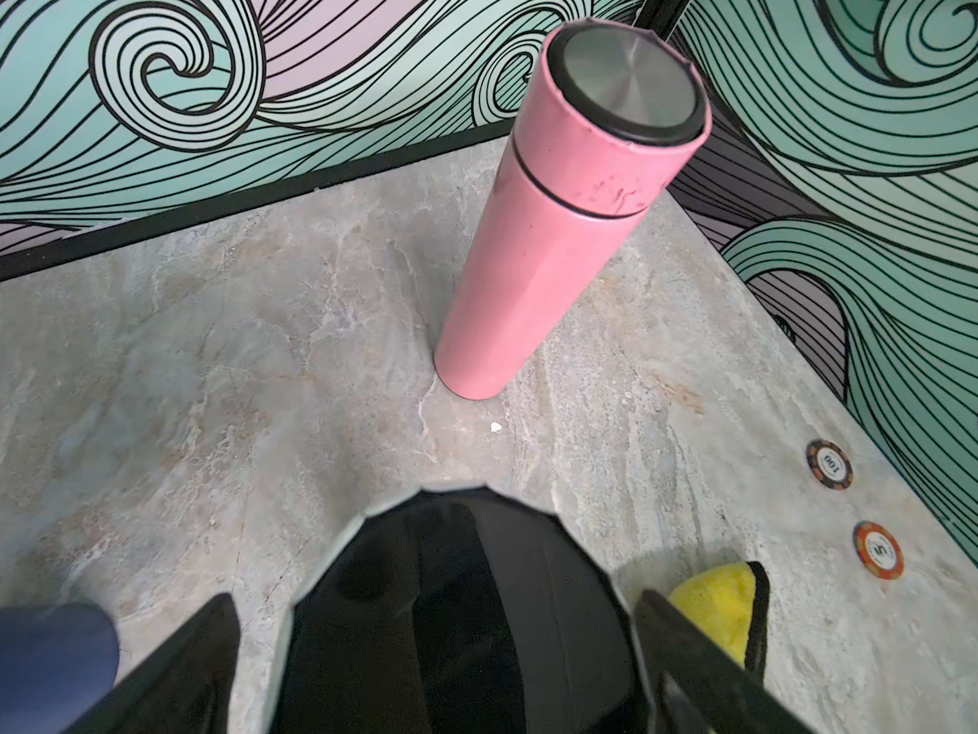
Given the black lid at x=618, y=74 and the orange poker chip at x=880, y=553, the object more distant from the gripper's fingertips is the orange poker chip.
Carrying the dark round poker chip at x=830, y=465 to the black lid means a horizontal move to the left in the frame.
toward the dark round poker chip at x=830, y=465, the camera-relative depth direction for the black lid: farther
